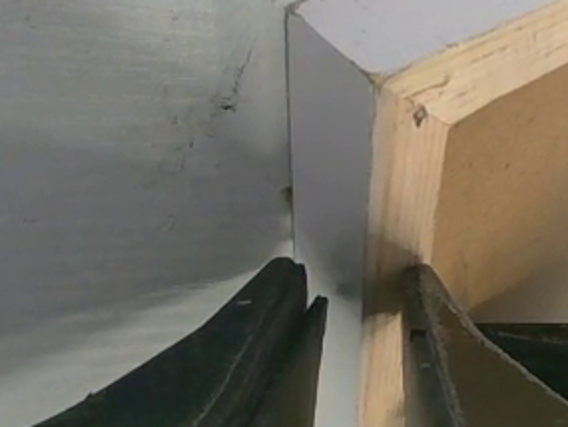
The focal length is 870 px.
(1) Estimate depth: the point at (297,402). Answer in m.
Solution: Around 0.123 metres.
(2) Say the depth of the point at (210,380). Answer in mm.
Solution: Around 93 millimetres.
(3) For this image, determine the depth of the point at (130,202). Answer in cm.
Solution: Around 12.9 centimetres.
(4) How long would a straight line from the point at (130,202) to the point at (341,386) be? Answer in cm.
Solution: Around 6.3 centimetres.
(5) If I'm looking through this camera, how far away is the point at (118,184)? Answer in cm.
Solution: Around 12.6 centimetres.
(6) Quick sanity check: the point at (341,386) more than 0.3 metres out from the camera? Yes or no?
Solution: No.
